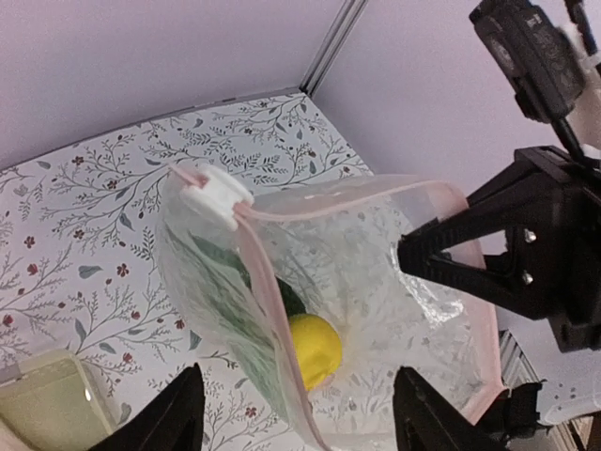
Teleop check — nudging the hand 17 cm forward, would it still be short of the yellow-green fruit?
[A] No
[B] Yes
A
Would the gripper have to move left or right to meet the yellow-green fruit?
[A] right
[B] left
A
